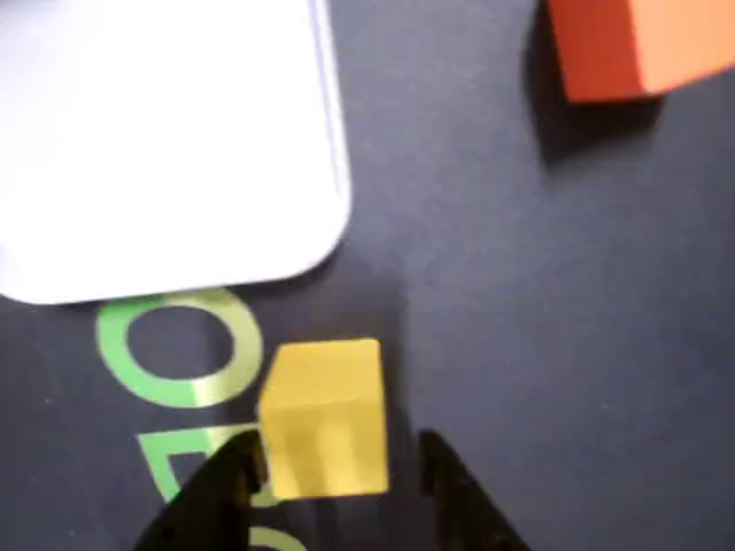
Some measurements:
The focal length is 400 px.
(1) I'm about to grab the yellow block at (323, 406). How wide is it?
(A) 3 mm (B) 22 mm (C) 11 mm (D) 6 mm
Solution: (B)
